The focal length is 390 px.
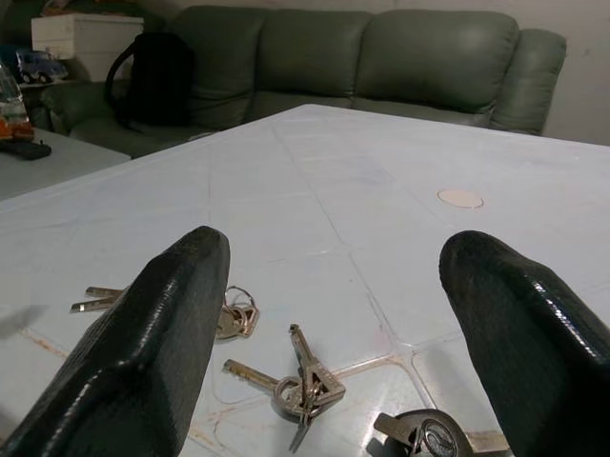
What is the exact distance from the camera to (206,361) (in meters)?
0.086

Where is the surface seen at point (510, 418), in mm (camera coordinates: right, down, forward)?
(40, 37, 73)

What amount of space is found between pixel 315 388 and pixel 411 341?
71 millimetres

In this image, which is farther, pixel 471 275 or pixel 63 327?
pixel 63 327

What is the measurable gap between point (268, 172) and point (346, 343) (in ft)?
0.943

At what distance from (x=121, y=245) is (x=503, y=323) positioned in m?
0.301

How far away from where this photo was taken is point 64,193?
1.293 ft

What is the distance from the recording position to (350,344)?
0.756 ft

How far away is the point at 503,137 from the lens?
0.776 meters

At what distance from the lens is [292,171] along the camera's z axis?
1.583 feet

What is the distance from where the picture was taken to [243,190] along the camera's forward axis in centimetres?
42.2

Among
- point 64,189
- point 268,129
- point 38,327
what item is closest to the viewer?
point 38,327

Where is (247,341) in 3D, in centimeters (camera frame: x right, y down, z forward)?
(-3.1, 6.8, 22.9)

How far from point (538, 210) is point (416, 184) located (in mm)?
132

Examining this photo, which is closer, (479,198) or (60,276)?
(60,276)

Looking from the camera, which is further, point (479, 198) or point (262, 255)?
point (479, 198)

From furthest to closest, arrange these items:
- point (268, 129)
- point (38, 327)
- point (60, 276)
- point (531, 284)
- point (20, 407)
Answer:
point (268, 129)
point (60, 276)
point (38, 327)
point (20, 407)
point (531, 284)

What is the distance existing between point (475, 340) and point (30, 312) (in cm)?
25.8

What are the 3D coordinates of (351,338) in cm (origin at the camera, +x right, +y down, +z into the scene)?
(3.1, 6.8, 23.4)

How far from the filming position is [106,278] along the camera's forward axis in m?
0.273

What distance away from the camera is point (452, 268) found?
0.099m

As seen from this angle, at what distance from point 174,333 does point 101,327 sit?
11 mm

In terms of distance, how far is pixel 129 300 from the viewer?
0.215 feet
